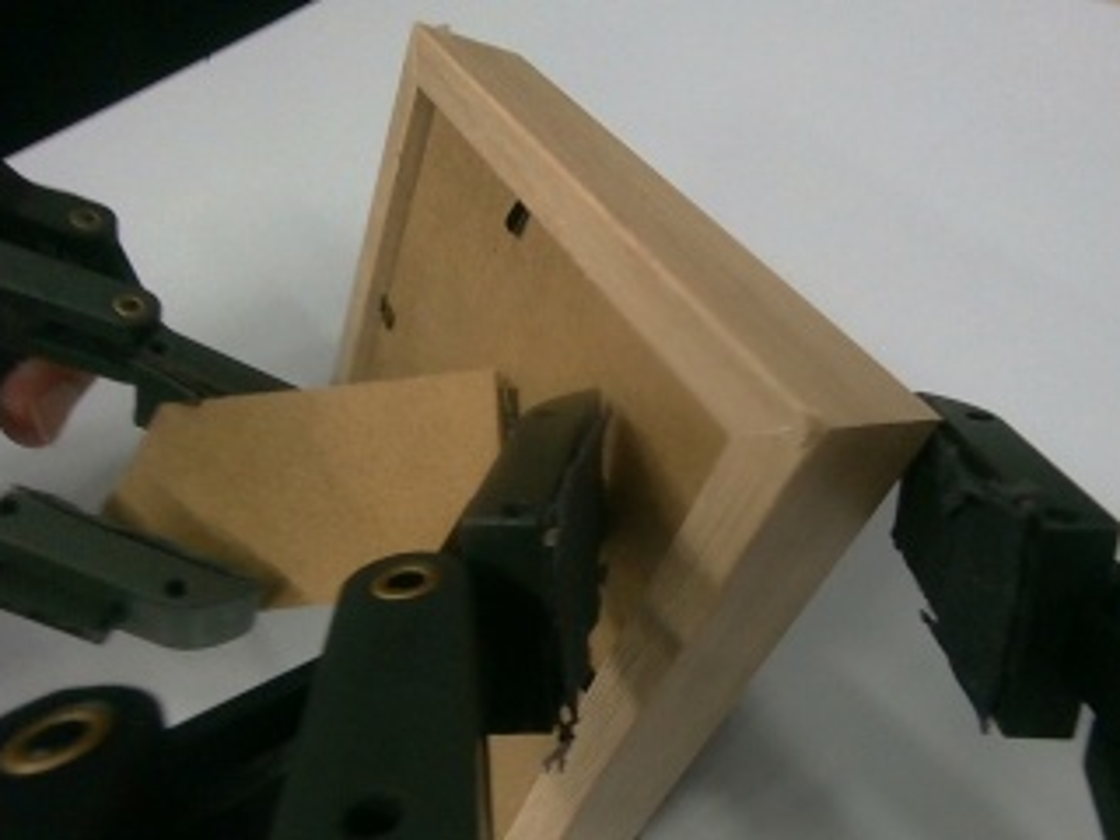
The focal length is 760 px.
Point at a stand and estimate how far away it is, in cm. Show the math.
Position in the image: (323, 474)
Endpoints: (296, 394), (321, 602)
Apparent size = √((321 - 296)² + (602 - 394)²) = 209 px
Real size ≈ 3.7 cm
Distance from the camera = focal length × real size / apparent size = 760 × 3.7 / 209 = 13.5 cm
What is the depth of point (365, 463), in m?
0.130
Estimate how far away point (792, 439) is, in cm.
7.1
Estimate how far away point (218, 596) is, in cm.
12.2
